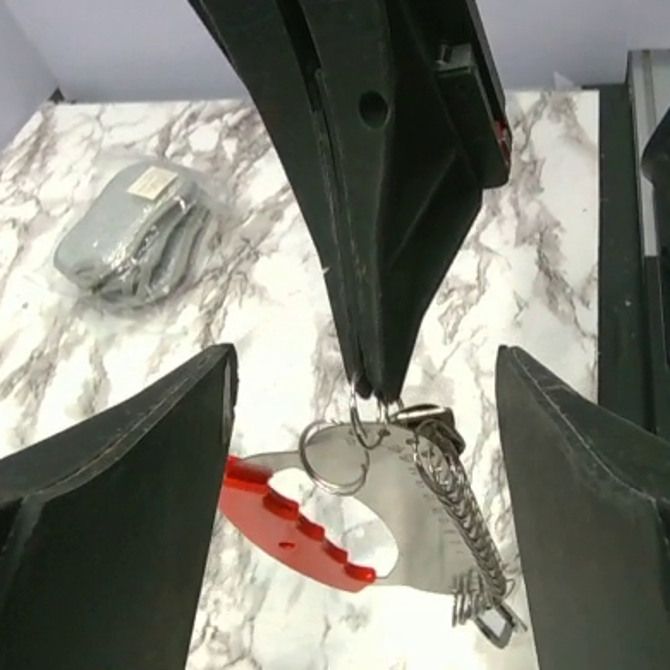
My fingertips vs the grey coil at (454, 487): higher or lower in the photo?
higher
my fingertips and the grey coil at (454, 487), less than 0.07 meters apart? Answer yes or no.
no
